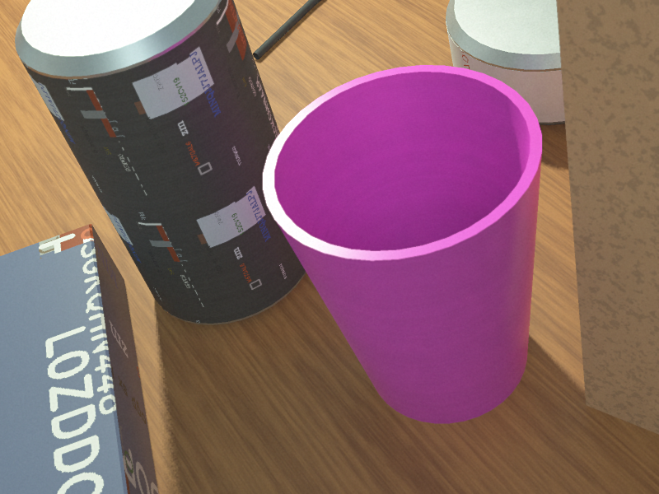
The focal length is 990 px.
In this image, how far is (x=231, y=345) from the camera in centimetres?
35.3

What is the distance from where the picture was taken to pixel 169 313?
1.194ft

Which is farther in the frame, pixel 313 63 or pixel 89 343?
pixel 313 63

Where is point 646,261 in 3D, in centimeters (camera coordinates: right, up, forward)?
(7.7, -0.4, 24.0)

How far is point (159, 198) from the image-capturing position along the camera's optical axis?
309 mm

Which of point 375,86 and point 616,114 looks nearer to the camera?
point 616,114

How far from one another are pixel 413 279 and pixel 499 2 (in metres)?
0.189

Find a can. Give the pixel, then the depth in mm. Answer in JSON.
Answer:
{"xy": [169, 143], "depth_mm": 294}

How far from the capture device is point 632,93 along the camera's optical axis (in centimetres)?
20.5

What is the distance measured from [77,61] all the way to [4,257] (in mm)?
113

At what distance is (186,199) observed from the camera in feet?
1.018

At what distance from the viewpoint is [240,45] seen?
300mm

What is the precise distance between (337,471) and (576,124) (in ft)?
0.464

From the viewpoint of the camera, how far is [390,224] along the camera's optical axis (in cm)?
31.9

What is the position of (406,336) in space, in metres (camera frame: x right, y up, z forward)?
(0.021, -0.024, 0.268)

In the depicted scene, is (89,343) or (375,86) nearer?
(375,86)

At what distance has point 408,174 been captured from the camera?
0.309 metres

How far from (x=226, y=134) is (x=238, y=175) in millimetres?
17
